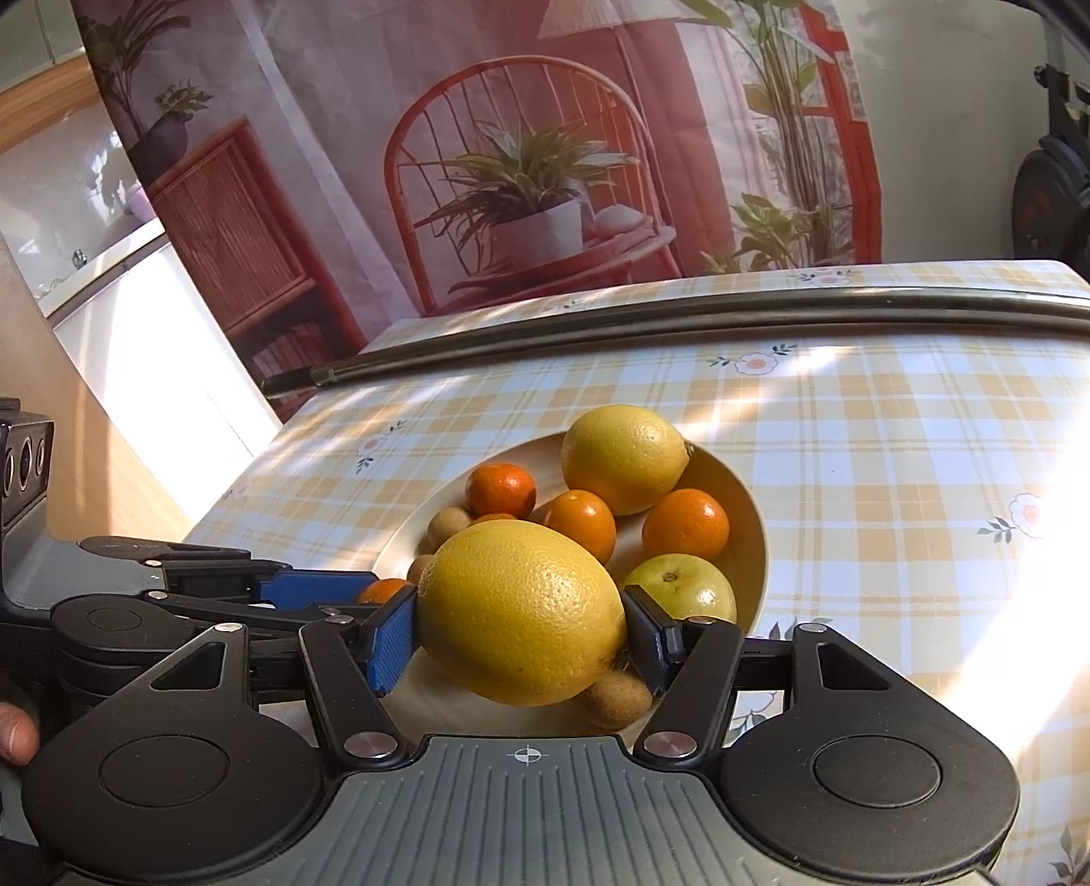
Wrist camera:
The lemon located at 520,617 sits 4.3 in from the camera.
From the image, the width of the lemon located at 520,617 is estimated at 2.0 in.
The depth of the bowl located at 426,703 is 8.3 in.
